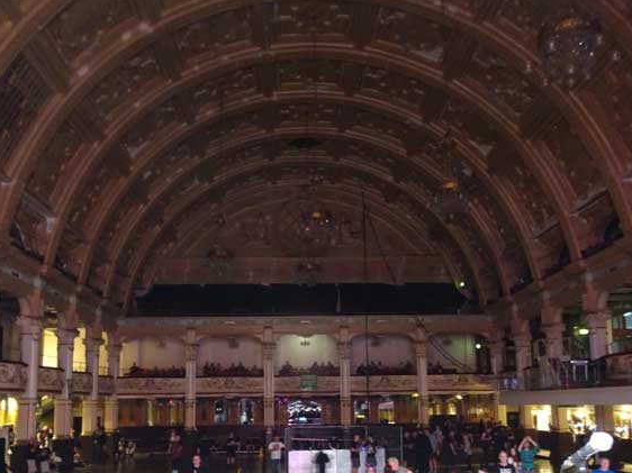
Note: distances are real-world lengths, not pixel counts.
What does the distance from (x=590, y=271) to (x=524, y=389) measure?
22.8 feet

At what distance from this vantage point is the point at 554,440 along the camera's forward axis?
96.3 feet

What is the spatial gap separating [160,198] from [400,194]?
12.6 meters

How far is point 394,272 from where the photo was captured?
4297 cm

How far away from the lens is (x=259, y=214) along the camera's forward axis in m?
42.6

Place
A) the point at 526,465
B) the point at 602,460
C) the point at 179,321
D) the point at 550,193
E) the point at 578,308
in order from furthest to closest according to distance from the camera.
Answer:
the point at 179,321 → the point at 578,308 → the point at 550,193 → the point at 526,465 → the point at 602,460

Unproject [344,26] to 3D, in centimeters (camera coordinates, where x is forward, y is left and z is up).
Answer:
(2447, -93, 683)

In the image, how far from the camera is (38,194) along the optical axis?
24.9 metres

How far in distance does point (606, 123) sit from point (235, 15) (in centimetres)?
1161

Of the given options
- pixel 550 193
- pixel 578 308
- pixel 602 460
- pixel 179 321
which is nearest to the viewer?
pixel 602 460

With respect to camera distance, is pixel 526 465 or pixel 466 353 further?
pixel 466 353

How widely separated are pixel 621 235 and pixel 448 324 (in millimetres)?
16612

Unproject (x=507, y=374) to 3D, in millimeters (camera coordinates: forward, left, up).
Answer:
(36462, -9235, -6662)

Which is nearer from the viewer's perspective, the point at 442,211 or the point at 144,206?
the point at 442,211

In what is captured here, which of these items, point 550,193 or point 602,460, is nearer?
point 602,460

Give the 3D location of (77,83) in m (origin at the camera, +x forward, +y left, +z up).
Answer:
(21.71, 6.89, 4.41)

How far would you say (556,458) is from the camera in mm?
29037

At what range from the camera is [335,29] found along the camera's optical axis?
81.3ft

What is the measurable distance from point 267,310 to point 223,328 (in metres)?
2.57

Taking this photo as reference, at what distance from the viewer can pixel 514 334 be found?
3482 centimetres

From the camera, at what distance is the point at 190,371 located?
38894 mm

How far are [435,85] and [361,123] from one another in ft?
23.1

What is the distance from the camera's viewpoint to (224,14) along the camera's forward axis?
22.6 m
